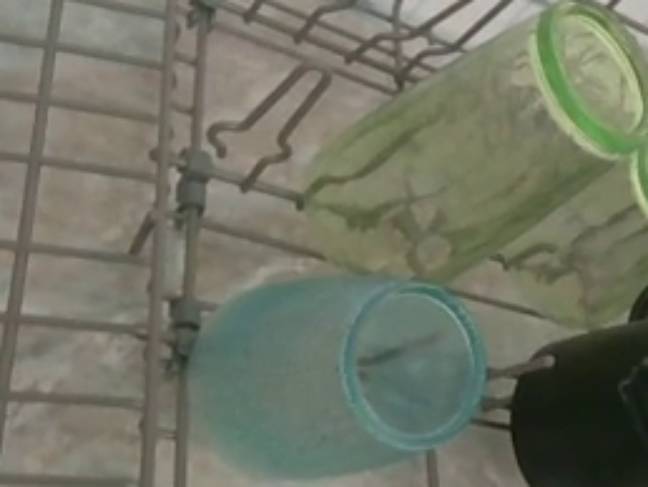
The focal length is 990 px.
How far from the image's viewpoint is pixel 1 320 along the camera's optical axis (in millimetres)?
395

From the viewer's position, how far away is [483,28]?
669mm

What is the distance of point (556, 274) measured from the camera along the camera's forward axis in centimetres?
46.8

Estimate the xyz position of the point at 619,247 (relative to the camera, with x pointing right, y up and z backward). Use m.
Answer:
(0.134, -0.001, -0.436)

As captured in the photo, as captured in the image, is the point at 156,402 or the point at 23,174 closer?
the point at 156,402

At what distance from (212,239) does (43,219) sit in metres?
0.073

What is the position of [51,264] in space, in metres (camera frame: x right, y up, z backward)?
(-0.108, -0.010, -0.422)

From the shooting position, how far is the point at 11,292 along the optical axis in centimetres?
40.3

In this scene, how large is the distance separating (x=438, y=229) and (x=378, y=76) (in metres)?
0.218

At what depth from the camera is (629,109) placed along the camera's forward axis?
1.177ft

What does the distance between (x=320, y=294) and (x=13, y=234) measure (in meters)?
0.151

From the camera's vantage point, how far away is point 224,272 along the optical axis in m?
0.459

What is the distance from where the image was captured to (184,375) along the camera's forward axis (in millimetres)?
388

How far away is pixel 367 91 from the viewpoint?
578mm

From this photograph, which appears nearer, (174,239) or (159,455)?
(159,455)

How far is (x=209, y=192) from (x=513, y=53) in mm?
182

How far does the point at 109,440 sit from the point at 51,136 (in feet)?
0.465

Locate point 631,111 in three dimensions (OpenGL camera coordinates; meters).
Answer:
(0.114, 0.049, -0.359)

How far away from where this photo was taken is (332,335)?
0.310 meters

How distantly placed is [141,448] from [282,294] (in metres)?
0.090
